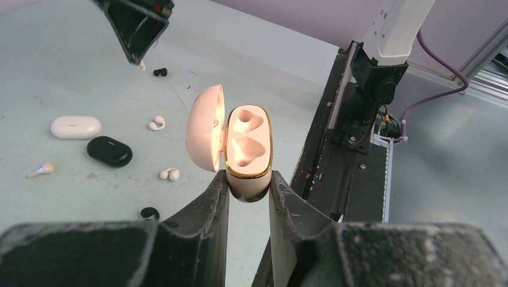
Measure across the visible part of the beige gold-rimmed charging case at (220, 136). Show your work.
True size ~ 4.3 cm
Edge pixels: (189, 119), (271, 165)
Apparent size = sqrt((271 - 189)**2 + (165 - 119)**2) = 94 px
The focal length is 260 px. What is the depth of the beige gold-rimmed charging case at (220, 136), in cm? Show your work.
Distance = focal length * true size / apparent size = 260 * 4.3 / 94 = 11.9 cm
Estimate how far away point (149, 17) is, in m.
0.285
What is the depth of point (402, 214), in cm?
40.9
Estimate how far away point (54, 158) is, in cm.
37.3
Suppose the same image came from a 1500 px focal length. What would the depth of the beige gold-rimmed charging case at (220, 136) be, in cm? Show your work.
Distance = focal length * true size / apparent size = 1500 * 4.3 / 94 = 68.6 cm
